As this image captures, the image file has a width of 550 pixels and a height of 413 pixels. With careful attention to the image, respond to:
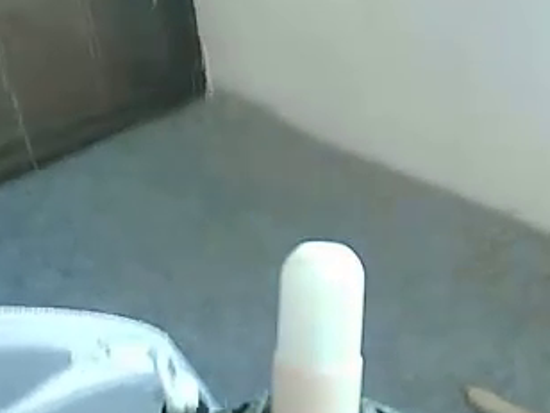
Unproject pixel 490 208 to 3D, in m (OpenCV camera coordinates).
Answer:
(0.176, 0.001, 0.647)

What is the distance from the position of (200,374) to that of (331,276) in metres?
0.406

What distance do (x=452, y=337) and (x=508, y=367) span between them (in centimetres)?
4.3

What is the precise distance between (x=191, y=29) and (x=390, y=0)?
0.275 m

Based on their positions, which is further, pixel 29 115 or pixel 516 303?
pixel 29 115

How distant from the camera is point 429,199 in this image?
665mm

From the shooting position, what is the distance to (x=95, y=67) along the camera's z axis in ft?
2.650

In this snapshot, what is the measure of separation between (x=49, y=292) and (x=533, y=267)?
13.78 inches

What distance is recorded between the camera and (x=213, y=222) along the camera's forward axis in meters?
0.658

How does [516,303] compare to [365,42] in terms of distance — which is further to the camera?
[365,42]

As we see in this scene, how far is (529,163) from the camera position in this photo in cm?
61.2

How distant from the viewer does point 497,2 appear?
0.574m

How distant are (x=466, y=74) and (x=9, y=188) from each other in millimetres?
400

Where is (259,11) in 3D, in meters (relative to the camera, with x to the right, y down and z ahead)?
(-0.013, -0.182, 0.779)

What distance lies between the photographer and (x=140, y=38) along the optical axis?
2.710 feet

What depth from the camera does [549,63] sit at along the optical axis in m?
0.563

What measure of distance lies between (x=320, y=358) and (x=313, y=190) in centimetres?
57.3

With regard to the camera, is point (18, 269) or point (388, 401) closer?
point (388, 401)

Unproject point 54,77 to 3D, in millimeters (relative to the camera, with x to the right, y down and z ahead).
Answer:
(-202, -118, 786)

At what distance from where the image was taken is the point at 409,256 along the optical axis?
59.7cm

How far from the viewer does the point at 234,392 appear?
49.0 centimetres
